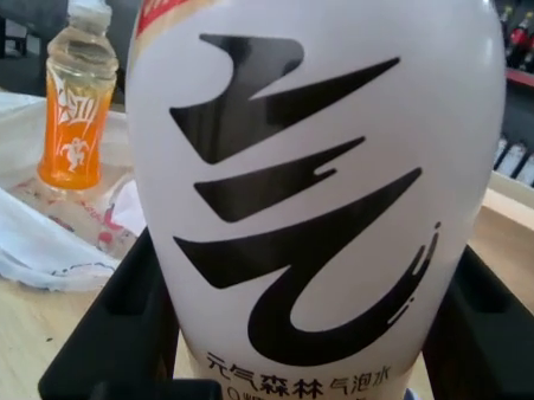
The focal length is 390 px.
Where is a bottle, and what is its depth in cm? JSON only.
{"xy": [315, 202], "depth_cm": 6.0}
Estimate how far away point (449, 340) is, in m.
0.081
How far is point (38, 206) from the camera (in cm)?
41.5
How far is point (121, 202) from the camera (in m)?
0.404
